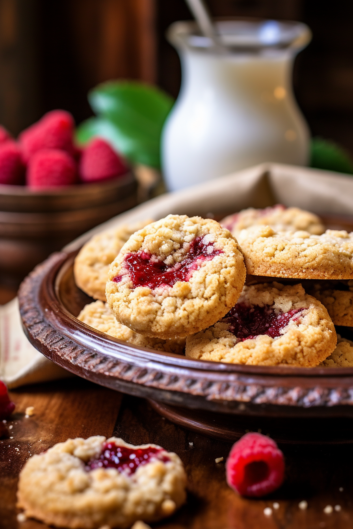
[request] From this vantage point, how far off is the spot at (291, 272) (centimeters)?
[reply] 34.7 cm.
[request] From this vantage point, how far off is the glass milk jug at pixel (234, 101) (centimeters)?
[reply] 55.5 cm.
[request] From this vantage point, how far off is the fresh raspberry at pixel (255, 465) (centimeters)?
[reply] 31.5 cm.
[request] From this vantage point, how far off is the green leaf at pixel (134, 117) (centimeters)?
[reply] 65.9 cm.
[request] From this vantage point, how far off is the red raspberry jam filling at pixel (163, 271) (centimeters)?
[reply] 35.3 cm.
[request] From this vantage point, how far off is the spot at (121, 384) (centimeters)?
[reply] 31.7 cm.
